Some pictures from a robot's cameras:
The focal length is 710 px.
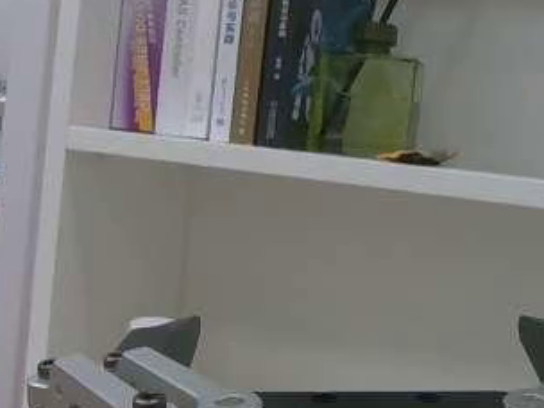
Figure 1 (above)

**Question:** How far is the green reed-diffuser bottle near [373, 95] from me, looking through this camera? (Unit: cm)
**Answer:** Roughly 59.1 cm.

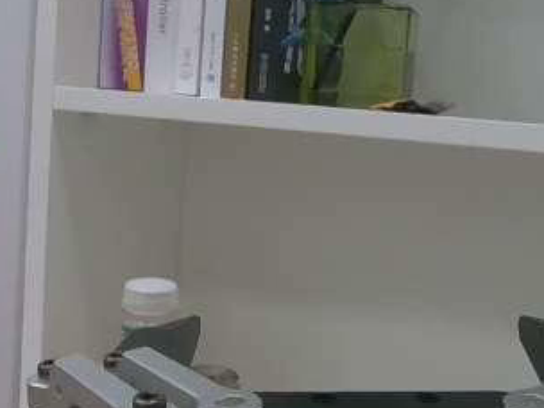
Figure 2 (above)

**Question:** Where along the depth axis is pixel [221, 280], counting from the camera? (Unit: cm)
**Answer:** 77.7 cm from the camera.

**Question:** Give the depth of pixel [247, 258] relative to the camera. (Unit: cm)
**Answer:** Around 76.4 cm.

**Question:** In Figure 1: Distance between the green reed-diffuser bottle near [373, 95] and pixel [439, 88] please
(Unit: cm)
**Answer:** It comes to 13.3 cm.

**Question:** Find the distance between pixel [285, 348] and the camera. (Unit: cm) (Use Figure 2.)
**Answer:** I'd say 76.1 cm.

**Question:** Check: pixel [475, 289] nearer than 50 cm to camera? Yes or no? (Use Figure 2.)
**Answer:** no

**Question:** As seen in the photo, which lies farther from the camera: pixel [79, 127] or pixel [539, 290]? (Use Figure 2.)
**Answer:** Pixel [539, 290].

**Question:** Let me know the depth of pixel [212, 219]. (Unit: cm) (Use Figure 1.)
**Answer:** Somewhere near 78.2 cm.

